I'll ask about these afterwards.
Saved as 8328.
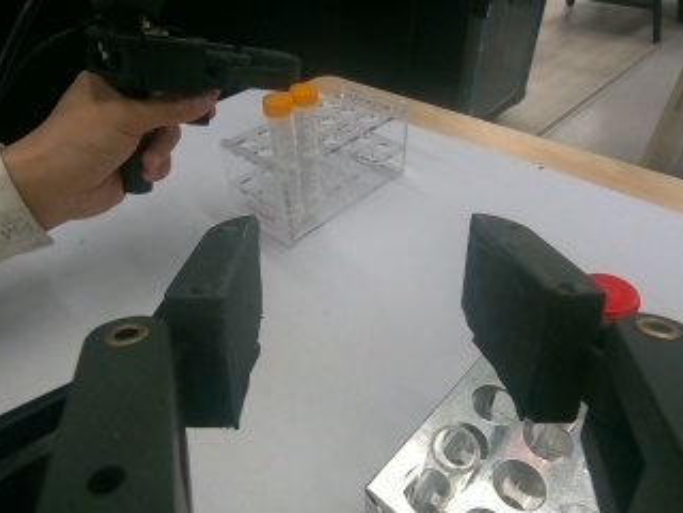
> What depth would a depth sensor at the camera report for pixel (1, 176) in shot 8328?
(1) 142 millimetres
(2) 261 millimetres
2
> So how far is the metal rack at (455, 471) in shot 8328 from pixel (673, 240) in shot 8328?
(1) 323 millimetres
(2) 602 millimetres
1
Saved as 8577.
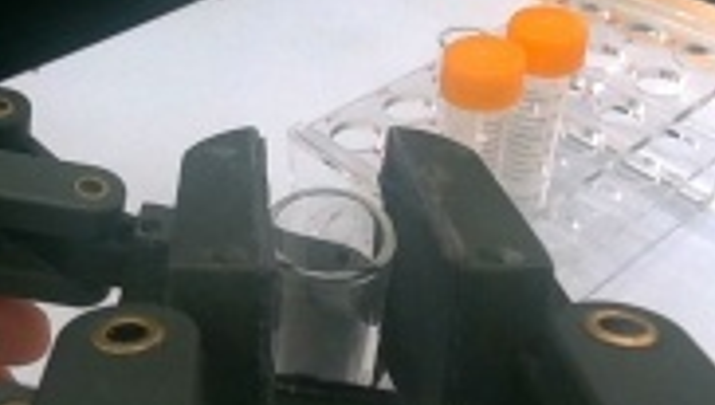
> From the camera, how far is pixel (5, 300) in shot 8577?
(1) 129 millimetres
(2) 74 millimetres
1
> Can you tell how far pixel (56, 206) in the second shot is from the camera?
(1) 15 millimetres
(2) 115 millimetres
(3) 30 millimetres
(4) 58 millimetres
2
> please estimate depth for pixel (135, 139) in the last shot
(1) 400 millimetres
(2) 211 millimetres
1
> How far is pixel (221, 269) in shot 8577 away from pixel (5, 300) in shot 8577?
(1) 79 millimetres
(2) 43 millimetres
1
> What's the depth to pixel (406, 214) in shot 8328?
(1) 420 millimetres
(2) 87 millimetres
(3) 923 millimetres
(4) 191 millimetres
1
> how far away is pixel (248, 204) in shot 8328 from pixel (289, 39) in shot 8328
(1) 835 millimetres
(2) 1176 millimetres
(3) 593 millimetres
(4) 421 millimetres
2
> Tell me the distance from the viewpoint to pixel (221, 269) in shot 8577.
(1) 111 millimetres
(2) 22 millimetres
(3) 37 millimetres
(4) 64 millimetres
4
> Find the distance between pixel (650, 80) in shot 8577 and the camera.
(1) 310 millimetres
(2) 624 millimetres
1
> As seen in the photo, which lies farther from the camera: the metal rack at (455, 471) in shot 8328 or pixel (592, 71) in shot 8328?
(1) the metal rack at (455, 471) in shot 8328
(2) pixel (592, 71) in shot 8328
2
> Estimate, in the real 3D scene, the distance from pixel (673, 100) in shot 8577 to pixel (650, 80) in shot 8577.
14 millimetres
